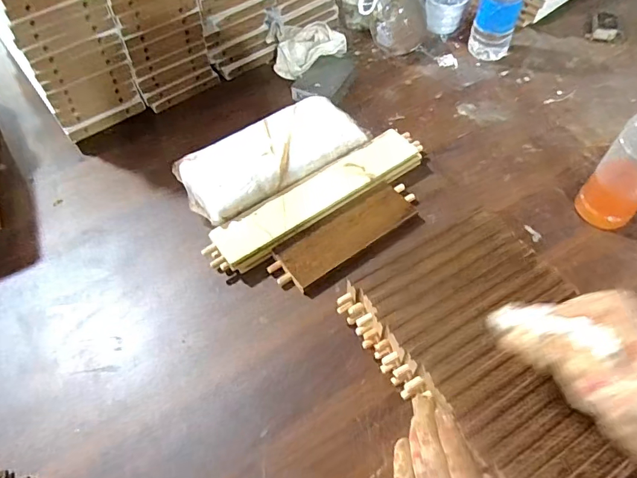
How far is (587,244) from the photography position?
532mm

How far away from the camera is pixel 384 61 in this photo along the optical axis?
2.403 ft

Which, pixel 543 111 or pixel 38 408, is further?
pixel 543 111

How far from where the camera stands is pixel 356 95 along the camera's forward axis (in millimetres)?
701

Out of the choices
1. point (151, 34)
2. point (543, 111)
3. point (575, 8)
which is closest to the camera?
point (151, 34)

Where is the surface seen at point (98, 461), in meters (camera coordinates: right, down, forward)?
(-0.202, 0.205, 0.415)

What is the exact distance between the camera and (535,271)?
44.8 cm

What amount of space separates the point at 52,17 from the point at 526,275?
0.60 metres

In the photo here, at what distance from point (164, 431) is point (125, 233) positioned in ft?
0.82

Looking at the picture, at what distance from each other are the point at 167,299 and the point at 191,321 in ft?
0.14

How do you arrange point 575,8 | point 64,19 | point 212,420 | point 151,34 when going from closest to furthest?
point 212,420, point 64,19, point 151,34, point 575,8

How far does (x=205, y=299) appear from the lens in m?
0.51

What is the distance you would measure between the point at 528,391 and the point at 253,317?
27.8 cm

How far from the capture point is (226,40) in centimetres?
69.0

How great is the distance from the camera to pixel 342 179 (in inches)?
22.20

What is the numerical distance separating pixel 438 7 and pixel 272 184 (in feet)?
1.47

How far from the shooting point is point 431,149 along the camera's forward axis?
62.0 centimetres

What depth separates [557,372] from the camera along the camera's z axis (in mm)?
315

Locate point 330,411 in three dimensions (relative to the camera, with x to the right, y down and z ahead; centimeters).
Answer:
(1.1, 16.9, 44.0)

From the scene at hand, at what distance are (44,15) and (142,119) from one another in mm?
182

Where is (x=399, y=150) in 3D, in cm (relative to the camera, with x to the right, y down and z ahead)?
(10.5, -11.5, 58.7)

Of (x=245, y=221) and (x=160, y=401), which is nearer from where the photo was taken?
(x=160, y=401)

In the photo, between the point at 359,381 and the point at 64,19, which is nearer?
the point at 359,381
